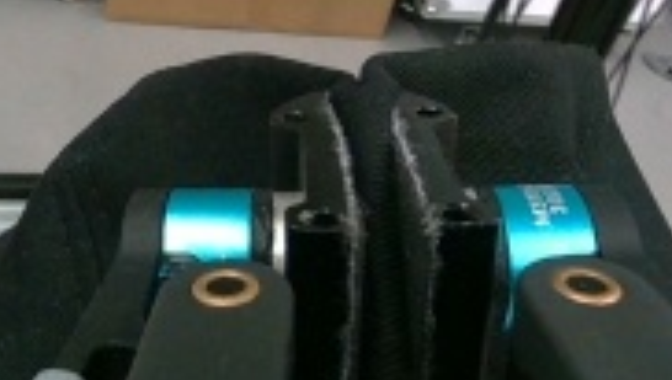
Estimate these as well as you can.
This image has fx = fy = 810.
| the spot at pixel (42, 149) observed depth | 156.1 centimetres |
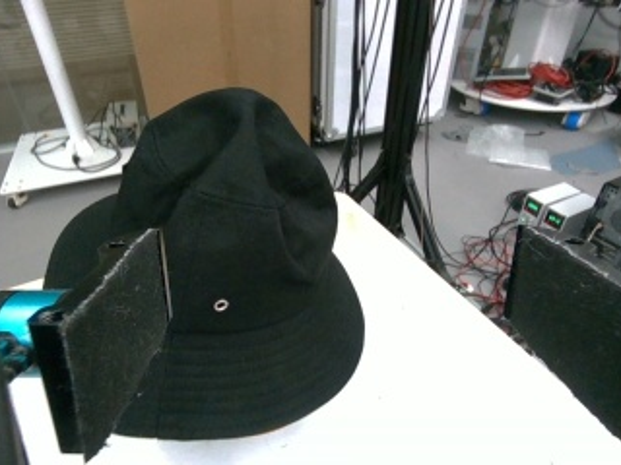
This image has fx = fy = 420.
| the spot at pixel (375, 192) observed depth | 162.5 centimetres |
